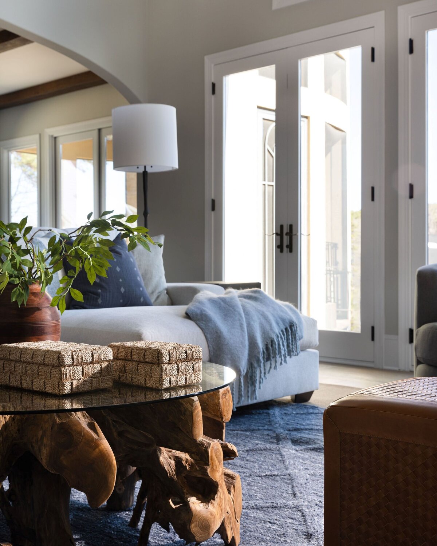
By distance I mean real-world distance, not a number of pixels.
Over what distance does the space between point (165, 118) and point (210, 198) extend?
107cm

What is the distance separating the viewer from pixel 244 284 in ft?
12.5

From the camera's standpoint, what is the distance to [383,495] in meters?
1.13

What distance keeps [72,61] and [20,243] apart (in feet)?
13.6

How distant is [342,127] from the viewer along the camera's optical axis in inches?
170

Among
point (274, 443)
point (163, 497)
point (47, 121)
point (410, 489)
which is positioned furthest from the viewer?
point (47, 121)

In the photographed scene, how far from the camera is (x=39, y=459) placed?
119cm

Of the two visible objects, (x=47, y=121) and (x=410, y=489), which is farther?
(x=47, y=121)

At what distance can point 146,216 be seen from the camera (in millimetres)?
4535

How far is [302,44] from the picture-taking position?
4.50m

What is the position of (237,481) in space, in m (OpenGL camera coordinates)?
(0.05, -0.52, -1.48)

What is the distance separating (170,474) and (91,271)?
501 mm

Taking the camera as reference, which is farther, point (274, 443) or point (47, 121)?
point (47, 121)

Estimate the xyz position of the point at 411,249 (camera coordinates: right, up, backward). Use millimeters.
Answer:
(1294, 155, -4000)

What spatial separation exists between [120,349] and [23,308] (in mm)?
266

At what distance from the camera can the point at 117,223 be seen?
1465 millimetres

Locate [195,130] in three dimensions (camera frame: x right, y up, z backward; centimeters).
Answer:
(-20, 124, -518)

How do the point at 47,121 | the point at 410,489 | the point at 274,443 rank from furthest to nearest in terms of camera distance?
1. the point at 47,121
2. the point at 274,443
3. the point at 410,489

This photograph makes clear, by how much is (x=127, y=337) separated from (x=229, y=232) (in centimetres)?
282

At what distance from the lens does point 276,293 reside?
468 cm

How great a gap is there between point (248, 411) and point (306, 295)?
189 cm

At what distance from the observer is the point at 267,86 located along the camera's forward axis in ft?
15.5
